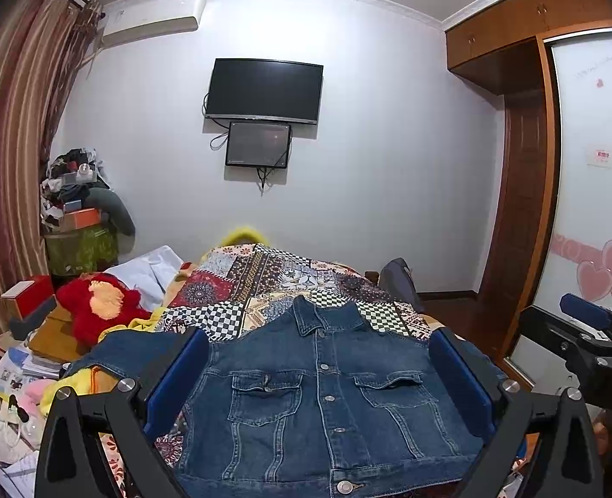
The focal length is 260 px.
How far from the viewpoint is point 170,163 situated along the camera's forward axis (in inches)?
63.66

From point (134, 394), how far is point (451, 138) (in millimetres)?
2397

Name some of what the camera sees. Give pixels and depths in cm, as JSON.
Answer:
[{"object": "dark blue denim jacket", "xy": [322, 411], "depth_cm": 34.2}, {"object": "patchwork bedspread", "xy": [274, 273], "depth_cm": 96.0}, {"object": "TV", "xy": [264, 92], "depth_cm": 151.7}, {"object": "red plush toy", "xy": [100, 308], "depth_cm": 57.7}]

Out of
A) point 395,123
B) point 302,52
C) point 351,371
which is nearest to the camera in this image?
point 351,371

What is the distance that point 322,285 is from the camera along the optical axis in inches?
37.33

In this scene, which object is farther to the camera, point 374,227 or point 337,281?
point 374,227

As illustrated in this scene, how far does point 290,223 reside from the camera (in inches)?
73.33

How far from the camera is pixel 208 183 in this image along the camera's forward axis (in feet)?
5.586

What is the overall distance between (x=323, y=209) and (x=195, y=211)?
921mm

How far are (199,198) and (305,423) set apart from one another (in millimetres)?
1700

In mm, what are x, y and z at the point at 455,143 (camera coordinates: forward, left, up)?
(1857, -1262, 908)

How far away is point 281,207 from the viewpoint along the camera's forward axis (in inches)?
71.84

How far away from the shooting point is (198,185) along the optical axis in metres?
1.694

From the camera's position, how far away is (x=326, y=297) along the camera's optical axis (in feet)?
2.572

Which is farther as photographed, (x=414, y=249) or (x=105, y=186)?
(x=414, y=249)

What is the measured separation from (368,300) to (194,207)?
1.416 m

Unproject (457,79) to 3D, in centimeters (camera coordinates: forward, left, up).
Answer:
(169.5, -132.5, 153.1)

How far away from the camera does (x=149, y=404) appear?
2.52 inches
